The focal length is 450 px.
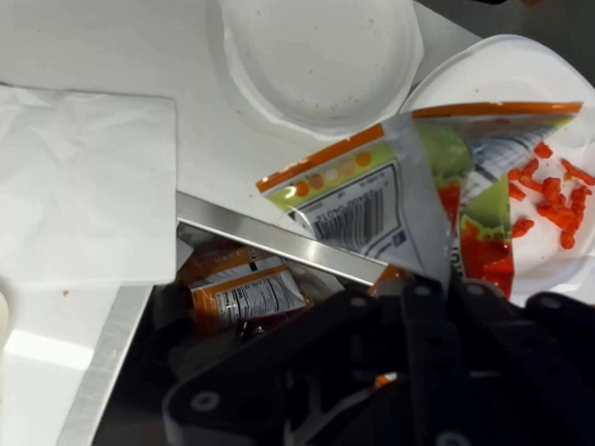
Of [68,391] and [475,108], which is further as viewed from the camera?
[68,391]

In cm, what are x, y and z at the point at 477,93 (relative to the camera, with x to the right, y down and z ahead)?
(14.2, -10.3, 34.8)

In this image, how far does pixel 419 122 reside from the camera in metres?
0.154

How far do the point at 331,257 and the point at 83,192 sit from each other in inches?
6.52

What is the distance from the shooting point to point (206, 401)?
0.087 meters

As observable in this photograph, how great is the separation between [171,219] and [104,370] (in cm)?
10.3

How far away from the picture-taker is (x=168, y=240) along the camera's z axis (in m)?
0.303

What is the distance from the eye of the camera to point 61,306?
0.954 ft

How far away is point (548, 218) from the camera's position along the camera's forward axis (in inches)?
14.34

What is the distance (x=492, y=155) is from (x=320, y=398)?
94mm

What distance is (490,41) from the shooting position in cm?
32.0

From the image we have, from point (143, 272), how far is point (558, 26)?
1.571 metres

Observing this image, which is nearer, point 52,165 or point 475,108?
point 475,108

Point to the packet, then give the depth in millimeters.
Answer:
[365, 210], 147 millimeters

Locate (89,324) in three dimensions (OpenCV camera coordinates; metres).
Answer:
(-0.128, 0.063, 0.294)

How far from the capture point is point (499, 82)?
350 mm

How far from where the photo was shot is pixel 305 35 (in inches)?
12.81
